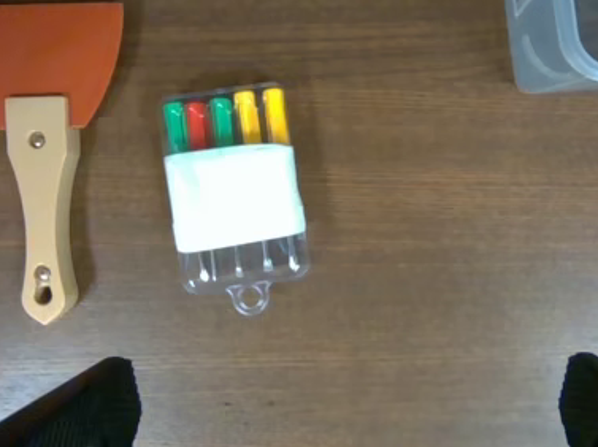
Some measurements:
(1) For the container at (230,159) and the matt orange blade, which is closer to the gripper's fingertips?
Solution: the container
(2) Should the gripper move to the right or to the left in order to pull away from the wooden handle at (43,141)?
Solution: right
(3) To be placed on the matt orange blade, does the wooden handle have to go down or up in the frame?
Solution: up
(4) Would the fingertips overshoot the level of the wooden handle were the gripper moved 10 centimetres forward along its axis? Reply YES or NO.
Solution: NO
